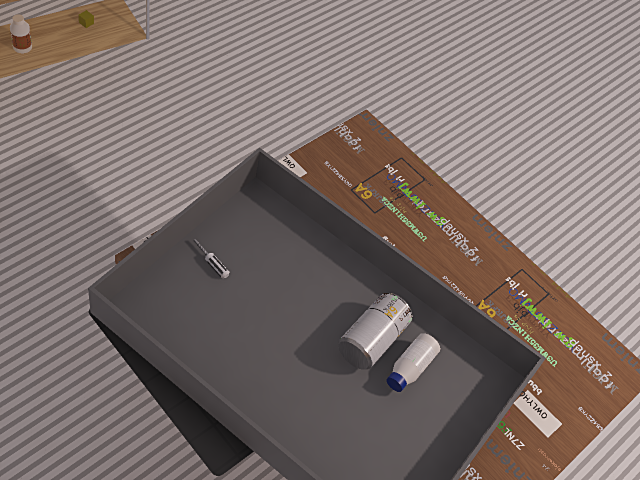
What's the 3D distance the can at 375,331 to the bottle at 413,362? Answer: 0.08 m
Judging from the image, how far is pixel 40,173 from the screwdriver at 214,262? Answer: 1.03 m
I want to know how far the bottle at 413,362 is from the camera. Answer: 1.38 m
